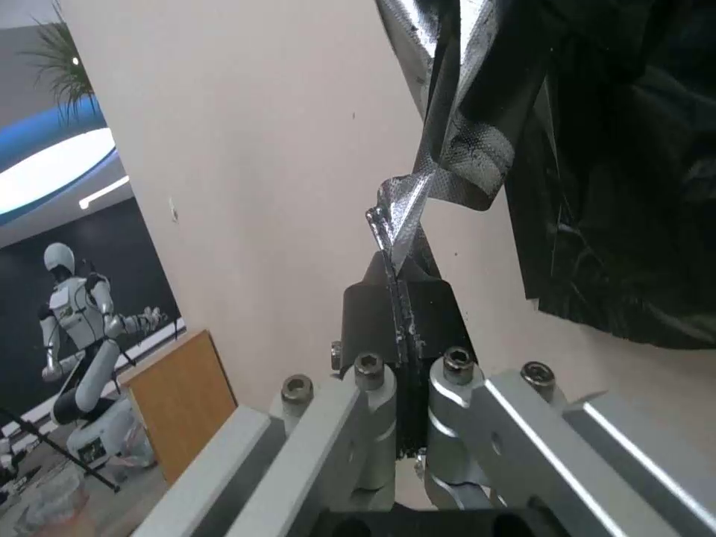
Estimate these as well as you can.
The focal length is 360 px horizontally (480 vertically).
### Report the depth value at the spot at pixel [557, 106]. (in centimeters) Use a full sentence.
In camera coordinates, the spot at pixel [557, 106] has a depth of 29.4 centimeters.

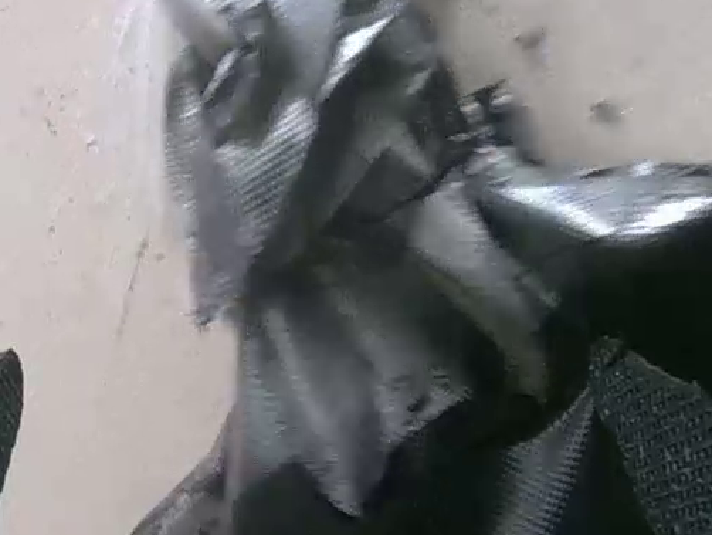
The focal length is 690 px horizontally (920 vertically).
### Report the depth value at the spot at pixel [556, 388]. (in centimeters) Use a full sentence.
In camera coordinates, the spot at pixel [556, 388] has a depth of 11.9 centimeters.

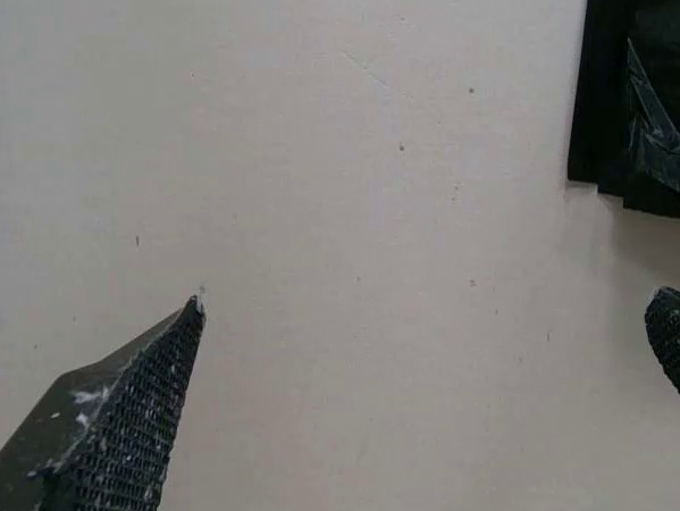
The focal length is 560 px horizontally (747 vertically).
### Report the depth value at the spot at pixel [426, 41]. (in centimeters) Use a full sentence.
In camera coordinates, the spot at pixel [426, 41] has a depth of 48.5 centimeters.

